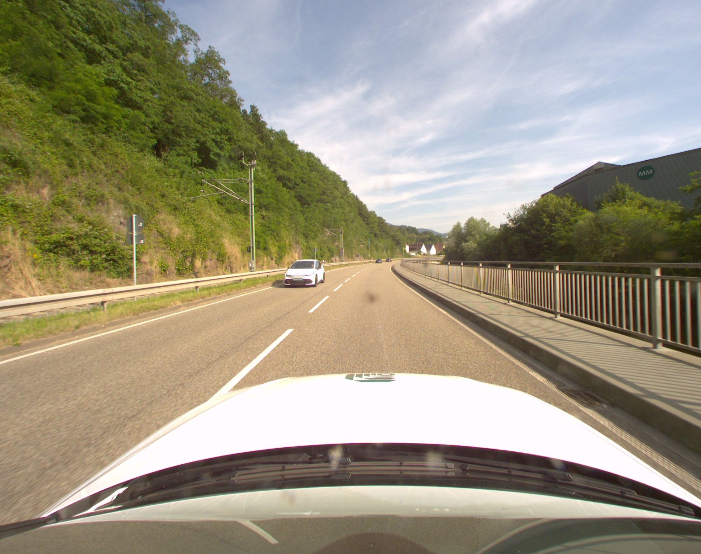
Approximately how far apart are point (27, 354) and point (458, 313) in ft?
28.9

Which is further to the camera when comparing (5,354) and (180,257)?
(180,257)

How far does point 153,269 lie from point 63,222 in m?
6.15

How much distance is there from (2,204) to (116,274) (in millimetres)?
6269

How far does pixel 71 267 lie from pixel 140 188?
10.4 metres

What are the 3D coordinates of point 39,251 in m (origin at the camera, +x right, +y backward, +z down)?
(-14.62, -15.10, -1.23)

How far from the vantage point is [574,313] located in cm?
593

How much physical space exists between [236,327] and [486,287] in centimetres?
804

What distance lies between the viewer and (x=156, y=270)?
23.7 meters

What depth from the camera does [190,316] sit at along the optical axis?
8651mm

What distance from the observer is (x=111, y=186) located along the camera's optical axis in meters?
22.9

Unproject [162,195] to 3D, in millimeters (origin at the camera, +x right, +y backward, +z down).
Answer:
(-16749, -27760, -7227)

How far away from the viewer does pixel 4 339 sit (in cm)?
553

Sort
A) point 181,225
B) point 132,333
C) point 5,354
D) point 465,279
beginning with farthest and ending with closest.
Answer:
point 181,225, point 465,279, point 132,333, point 5,354

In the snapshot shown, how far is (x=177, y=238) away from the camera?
87.0 feet

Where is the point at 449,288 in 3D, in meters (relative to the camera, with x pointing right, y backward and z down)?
(4.37, -13.16, 0.50)

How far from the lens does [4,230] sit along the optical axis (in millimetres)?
13539

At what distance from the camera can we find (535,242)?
4848 centimetres

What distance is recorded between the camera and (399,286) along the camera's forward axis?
16631 mm

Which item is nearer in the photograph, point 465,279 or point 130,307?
point 130,307

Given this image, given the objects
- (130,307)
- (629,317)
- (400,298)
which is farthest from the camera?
(400,298)

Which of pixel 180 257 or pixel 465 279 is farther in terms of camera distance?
pixel 180 257

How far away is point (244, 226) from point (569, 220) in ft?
159
